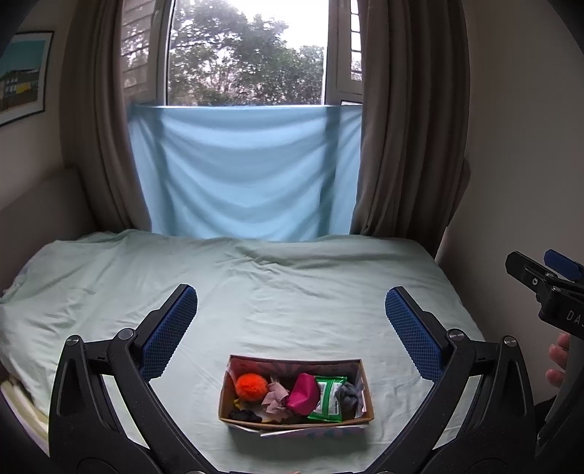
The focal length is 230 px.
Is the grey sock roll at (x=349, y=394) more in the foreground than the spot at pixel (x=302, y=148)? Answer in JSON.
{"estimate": true}
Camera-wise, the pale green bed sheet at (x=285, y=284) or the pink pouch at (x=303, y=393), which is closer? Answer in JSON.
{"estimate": "pink pouch"}
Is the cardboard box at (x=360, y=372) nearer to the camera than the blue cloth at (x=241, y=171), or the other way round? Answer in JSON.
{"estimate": "cardboard box"}
